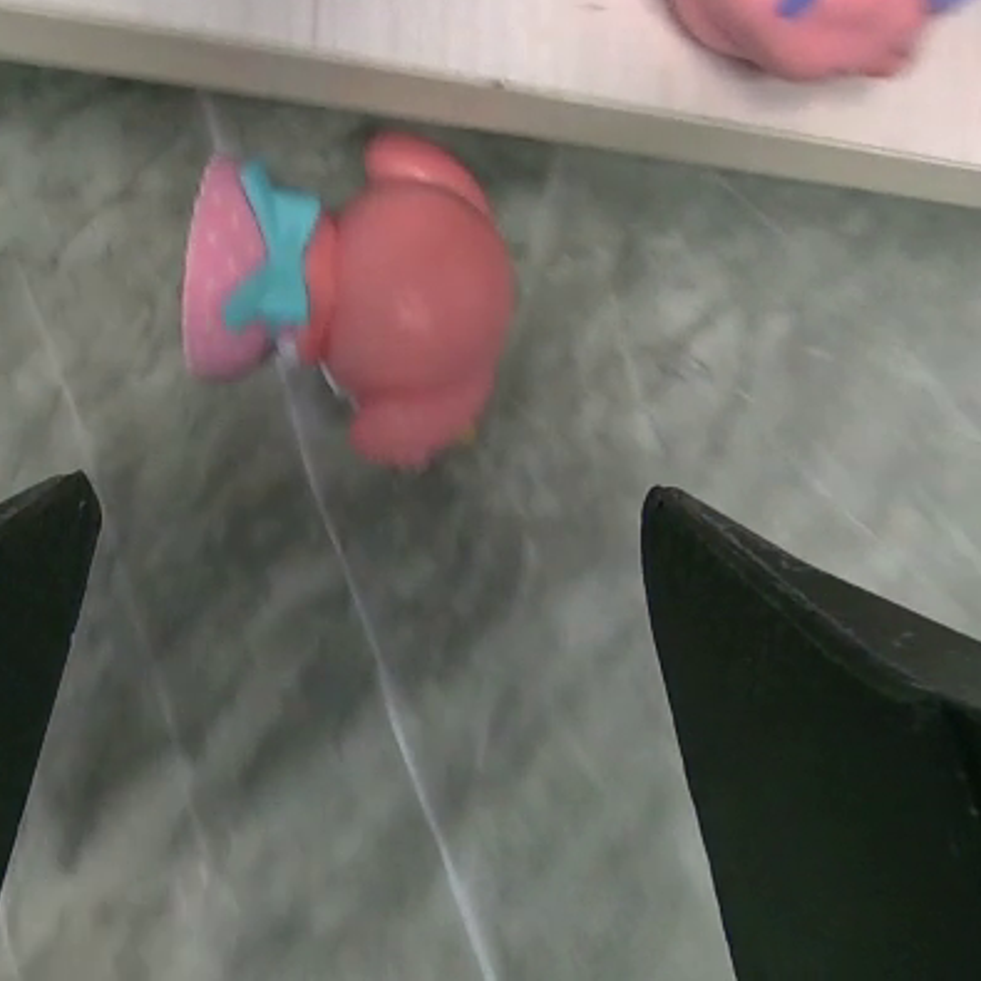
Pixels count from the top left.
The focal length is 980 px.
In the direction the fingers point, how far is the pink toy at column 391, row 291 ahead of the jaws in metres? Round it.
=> 0.03 meters
